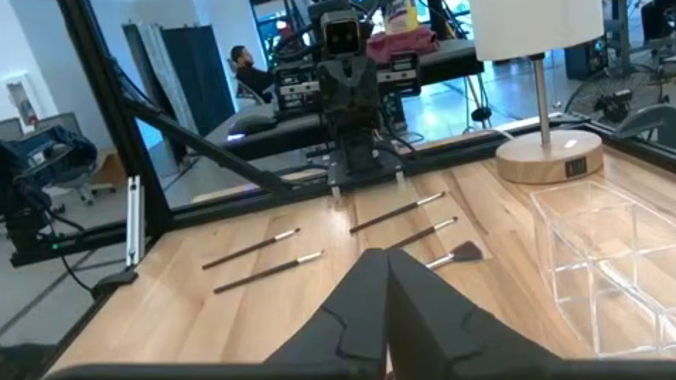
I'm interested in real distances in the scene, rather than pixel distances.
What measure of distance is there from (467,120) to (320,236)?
99.8cm

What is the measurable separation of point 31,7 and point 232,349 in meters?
4.74

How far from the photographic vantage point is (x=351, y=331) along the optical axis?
6.6 cm

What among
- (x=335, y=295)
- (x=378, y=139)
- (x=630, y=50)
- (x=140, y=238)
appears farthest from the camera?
(x=630, y=50)

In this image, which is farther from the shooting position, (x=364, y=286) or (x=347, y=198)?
(x=347, y=198)

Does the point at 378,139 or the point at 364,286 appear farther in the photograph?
the point at 378,139

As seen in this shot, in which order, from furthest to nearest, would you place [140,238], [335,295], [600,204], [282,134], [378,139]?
[282,134], [378,139], [140,238], [600,204], [335,295]

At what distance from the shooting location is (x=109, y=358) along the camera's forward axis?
46.2cm

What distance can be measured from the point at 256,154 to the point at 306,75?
0.52 metres

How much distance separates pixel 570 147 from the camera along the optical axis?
610 millimetres

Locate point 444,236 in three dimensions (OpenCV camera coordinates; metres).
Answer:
(0.124, 0.054, 0.531)

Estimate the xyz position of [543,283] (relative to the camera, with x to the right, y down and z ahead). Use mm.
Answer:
(183, 83, 405)

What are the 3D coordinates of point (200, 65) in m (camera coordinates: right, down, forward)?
(-1.454, -1.312, 4.848)

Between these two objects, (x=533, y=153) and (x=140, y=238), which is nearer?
(x=533, y=153)

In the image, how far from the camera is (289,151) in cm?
108.9

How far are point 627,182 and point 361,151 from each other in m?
0.38

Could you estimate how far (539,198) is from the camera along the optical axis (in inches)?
22.13

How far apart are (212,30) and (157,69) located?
720 millimetres

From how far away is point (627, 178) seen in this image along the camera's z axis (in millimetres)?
553

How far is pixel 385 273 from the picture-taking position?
0.09 metres

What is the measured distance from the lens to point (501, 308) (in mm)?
387

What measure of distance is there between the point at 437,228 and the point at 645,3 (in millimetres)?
4784

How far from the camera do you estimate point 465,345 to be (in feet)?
0.21
